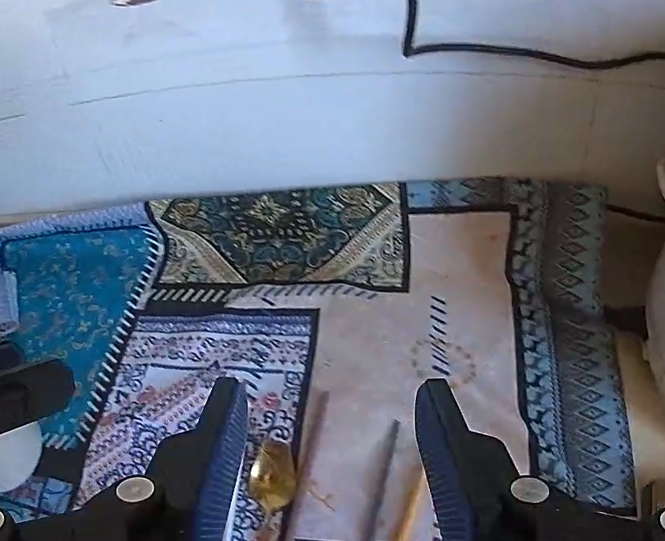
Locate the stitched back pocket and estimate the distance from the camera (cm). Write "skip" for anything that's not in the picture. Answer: skip
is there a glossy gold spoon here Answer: Yep.
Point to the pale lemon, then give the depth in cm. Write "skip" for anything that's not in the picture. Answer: skip
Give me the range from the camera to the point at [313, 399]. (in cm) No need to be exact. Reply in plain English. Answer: It's roughly 37 cm from the lens.
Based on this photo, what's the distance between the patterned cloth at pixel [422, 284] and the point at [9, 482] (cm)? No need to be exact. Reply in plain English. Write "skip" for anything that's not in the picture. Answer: It comes to 39 cm.
